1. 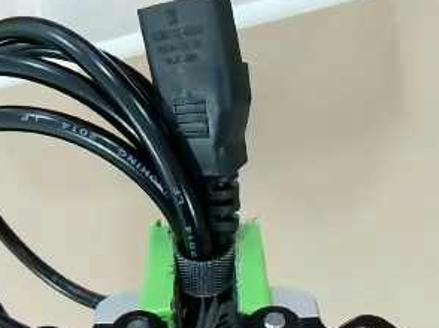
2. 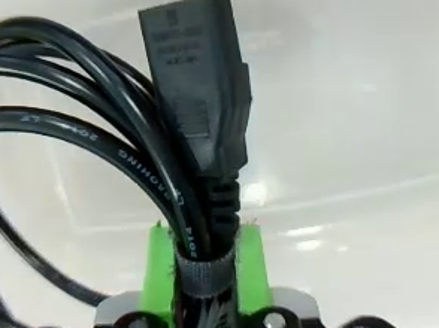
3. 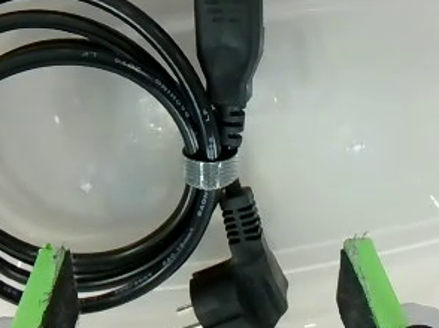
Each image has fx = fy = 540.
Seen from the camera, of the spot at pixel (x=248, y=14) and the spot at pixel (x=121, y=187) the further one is the spot at pixel (x=121, y=187).
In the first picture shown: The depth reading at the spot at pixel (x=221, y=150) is 13 cm.
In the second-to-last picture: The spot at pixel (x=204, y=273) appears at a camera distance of 13 cm.
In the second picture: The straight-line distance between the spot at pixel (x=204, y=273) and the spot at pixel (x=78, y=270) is 20 cm.
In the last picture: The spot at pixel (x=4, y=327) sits 11 cm from the camera.
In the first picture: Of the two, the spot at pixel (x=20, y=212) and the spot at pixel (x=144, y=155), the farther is the spot at pixel (x=20, y=212).
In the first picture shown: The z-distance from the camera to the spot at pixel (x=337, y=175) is 42 cm.
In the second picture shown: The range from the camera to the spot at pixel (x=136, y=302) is 12 cm.
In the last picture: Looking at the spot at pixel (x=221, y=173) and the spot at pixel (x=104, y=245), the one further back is the spot at pixel (x=104, y=245).
